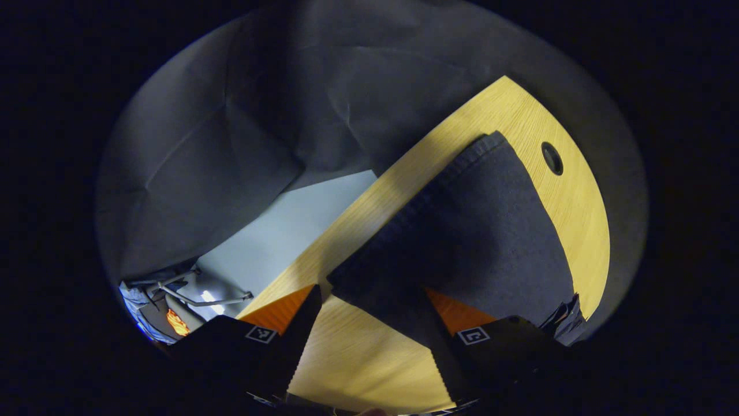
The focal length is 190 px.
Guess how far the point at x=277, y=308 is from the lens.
Its depth is about 0.092 meters.
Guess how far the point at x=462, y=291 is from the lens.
Its depth is about 0.124 meters.
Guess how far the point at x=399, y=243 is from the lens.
Its depth is about 0.128 meters.
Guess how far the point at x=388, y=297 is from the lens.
Its depth is about 0.128 meters.
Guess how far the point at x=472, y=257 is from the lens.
Its depth is about 0.123 meters.
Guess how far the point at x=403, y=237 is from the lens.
Its depth is about 0.128 meters.
